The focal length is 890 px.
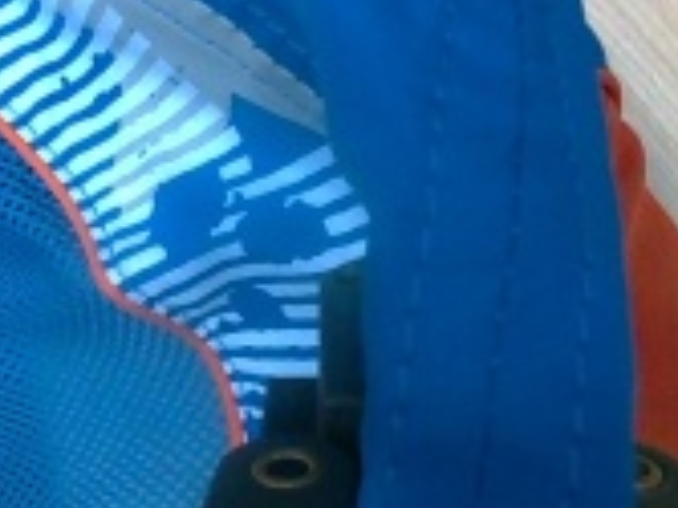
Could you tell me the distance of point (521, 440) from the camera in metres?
0.068

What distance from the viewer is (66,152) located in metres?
0.157

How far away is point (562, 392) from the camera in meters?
0.069

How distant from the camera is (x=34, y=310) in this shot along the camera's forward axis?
0.155 m

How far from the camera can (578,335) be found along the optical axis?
7.1 centimetres

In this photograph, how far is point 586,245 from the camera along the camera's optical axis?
0.074 meters

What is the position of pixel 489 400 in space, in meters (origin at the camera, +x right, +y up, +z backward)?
(0.012, -0.011, -0.069)

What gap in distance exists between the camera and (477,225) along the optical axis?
0.075 m

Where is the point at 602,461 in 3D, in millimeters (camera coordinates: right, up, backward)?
(20, -16, -68)

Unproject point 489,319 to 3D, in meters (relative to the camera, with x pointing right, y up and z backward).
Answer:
(0.012, -0.005, -0.071)

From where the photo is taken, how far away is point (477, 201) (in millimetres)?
76

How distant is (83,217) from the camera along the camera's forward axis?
155 mm
